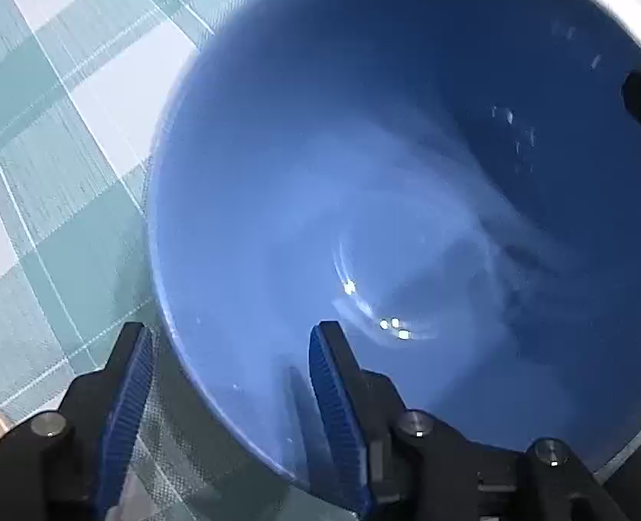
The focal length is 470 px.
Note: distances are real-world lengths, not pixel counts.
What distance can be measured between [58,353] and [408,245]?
17.4 centimetres

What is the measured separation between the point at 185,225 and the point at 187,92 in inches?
1.50

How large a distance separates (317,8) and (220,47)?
36mm

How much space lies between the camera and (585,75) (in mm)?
137

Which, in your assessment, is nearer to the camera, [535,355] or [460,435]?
[460,435]

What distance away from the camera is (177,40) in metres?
0.237

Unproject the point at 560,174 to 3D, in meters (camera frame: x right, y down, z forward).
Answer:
(0.094, -0.030, 0.162)

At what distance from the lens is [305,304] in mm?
162

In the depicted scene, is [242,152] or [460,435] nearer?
[460,435]

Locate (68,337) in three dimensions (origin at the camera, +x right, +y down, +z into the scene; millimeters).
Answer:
(-123, 41, 208)

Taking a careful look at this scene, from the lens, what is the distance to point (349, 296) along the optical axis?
0.565 feet

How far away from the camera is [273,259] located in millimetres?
157

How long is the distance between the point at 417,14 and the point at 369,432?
0.439ft

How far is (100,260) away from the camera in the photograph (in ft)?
0.705

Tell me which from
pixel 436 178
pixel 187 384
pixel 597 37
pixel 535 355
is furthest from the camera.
pixel 187 384

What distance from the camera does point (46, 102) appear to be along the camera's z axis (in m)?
0.235

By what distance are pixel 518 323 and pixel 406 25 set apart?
11.5cm

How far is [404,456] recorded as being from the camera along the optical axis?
7.9 centimetres

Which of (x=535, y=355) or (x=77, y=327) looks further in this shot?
(x=77, y=327)

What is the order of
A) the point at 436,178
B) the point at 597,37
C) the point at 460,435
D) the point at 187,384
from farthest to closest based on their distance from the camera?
the point at 187,384 > the point at 436,178 > the point at 597,37 > the point at 460,435

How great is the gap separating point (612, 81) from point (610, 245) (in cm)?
5.7

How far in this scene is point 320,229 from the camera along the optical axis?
0.556ft

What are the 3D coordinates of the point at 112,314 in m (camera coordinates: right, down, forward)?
(-0.099, 0.028, 0.210)
